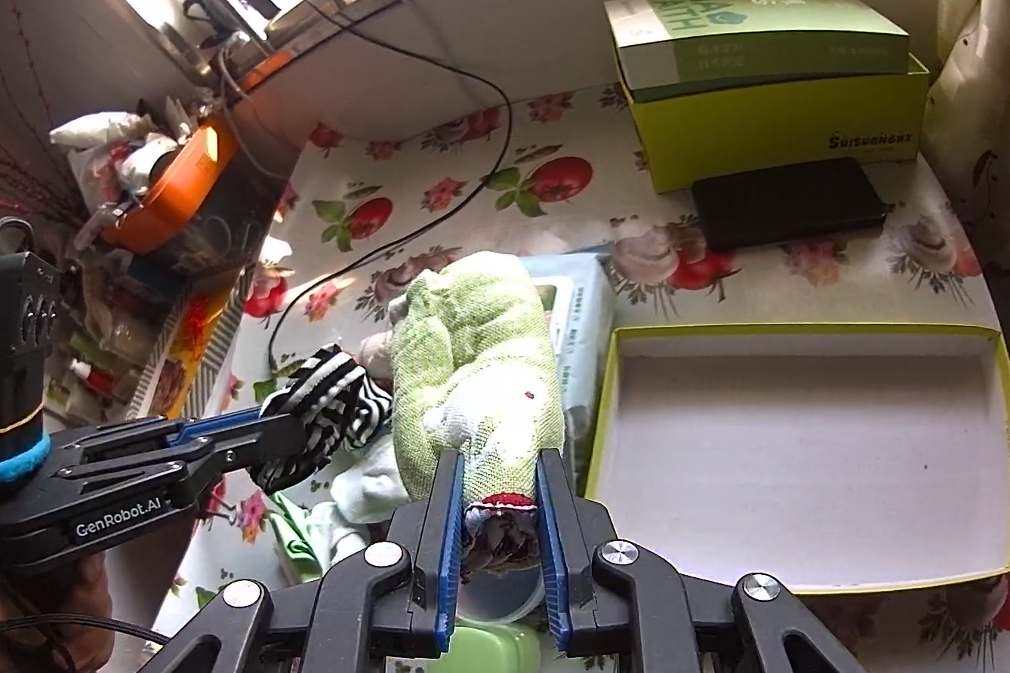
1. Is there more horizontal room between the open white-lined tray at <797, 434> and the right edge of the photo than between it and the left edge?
no
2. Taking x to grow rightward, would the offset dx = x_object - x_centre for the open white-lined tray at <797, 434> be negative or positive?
positive
